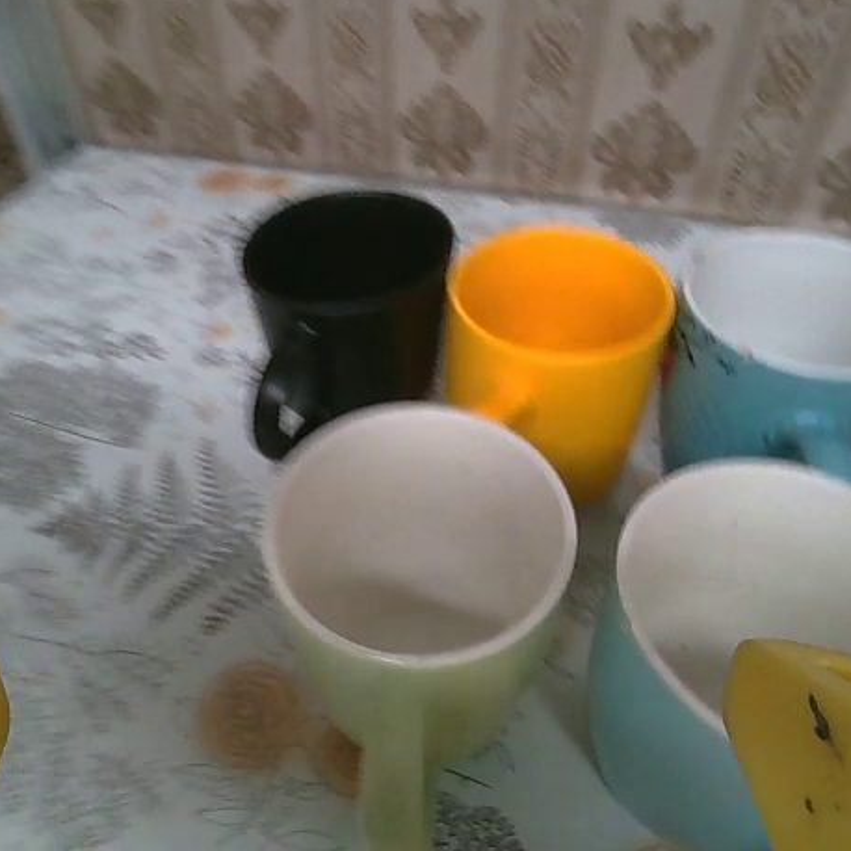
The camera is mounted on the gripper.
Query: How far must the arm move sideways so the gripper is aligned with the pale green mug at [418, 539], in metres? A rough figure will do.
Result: Around 0.02 m right.
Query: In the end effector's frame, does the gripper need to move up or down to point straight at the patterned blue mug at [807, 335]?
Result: You'd move down.
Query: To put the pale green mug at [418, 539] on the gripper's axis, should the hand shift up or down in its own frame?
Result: It's down in the gripper's frame.
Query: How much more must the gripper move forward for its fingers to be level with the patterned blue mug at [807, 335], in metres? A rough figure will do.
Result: Looks like 0.19 m.
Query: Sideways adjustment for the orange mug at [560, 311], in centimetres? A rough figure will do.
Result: Something like 9 cm right.
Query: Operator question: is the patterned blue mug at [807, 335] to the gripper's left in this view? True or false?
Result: False.
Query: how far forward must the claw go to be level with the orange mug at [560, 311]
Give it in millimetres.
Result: 221 mm more.
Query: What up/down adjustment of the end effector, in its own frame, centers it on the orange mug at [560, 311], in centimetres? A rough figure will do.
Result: It's 2 cm down in the gripper's frame.
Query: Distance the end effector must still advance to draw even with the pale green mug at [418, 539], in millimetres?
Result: Close to 134 mm.
